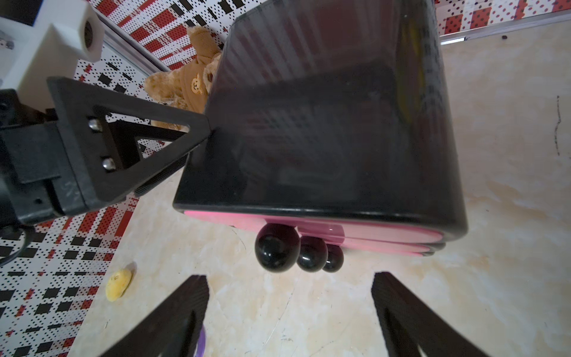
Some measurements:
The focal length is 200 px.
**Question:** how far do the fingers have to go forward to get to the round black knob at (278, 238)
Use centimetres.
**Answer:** 3.0 cm

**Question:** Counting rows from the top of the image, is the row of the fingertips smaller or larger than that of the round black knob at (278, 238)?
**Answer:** larger

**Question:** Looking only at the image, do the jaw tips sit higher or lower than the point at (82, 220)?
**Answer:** lower

